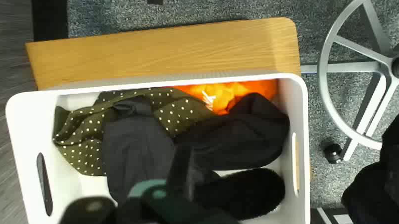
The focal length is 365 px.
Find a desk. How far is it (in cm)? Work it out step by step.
Pixel: (167, 52)
Opposite edges: (29, 61), (298, 45)
Size in pixels = sqrt((298 - 29)^2 + (61 - 45)^2) = 269 px
Actual size ≈ 45.3 cm
Depth = focal length * actual size / size in pixels = 365 * 45.3 / 269 = 61.5 cm
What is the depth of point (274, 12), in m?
1.259
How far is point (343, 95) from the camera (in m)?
1.324
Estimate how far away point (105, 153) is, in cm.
57.6
